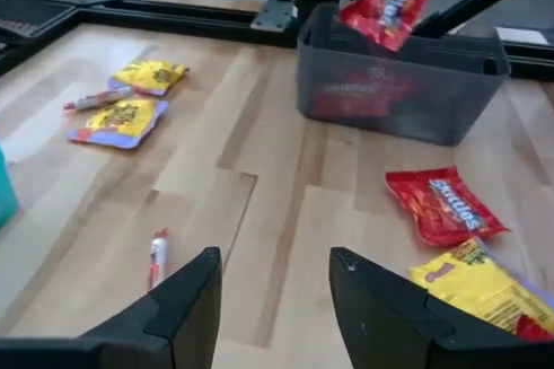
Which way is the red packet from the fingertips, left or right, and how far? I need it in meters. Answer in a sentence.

The left-right offset of the red packet with respect to the end effector is 0.116 meters to the right.

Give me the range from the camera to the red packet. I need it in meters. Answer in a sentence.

The distance between the lens and the red packet is 0.319 meters.

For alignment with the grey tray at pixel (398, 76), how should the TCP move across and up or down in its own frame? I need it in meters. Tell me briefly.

You'd move 0.134 meters to the right and 0.047 meters up.

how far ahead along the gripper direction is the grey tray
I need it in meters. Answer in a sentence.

For the fingertips to be even with the grey tray, the arm must advance 0.262 meters.

